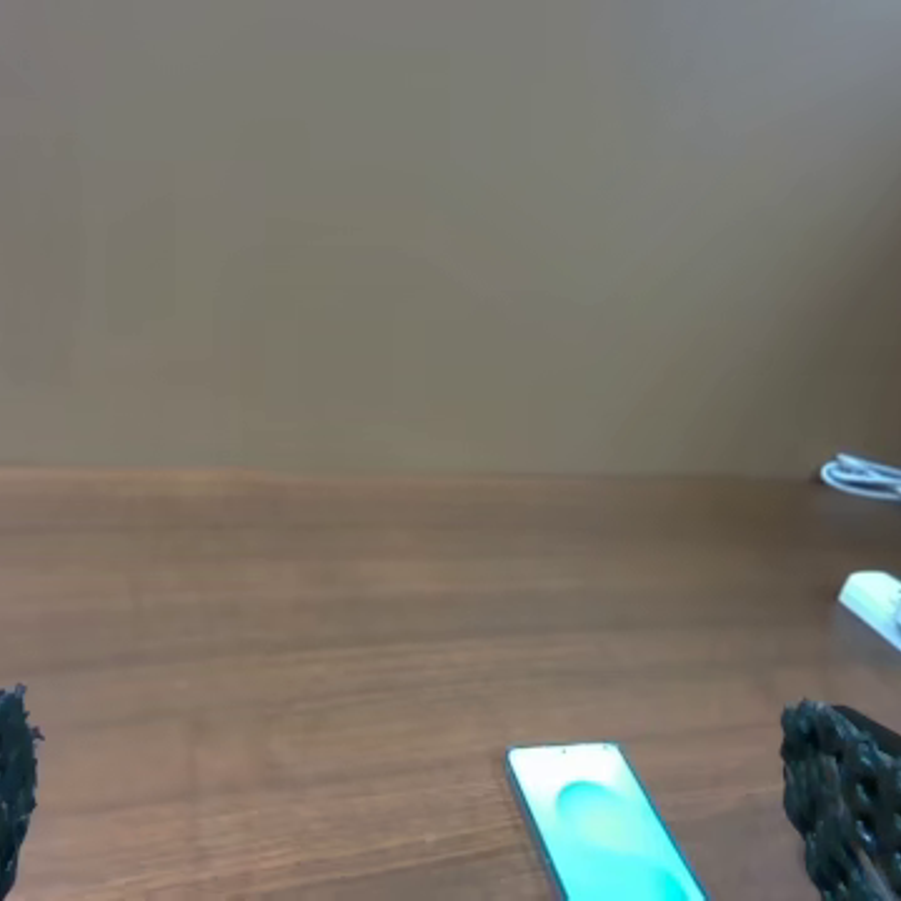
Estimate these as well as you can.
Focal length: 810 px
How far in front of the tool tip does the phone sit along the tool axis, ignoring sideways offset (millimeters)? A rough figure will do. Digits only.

190

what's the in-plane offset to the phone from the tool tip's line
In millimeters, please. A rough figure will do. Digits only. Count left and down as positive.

-91, 273

